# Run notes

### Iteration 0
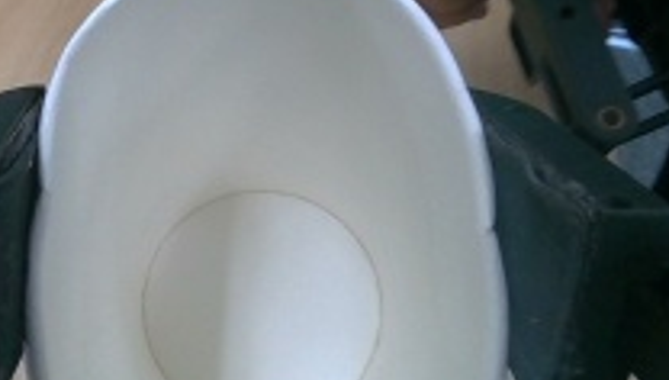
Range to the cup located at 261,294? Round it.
About 13 cm from the camera.

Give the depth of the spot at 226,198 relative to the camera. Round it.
Close to 14 cm.

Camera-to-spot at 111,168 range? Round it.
Roughly 10 cm from the viewpoint.


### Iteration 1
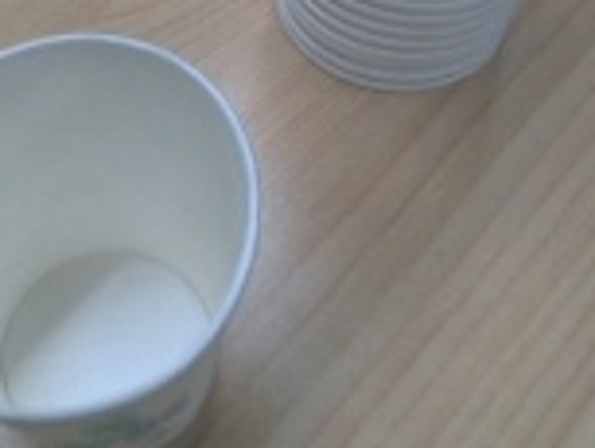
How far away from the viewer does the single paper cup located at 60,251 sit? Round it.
The depth is 22 cm.

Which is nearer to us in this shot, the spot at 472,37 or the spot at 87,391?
Looks like the spot at 87,391.

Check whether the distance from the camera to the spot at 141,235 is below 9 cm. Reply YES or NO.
NO.

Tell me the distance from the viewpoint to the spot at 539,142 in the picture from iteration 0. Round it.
Its depth is about 9 cm.

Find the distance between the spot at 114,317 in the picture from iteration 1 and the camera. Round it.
I'd say 22 cm.

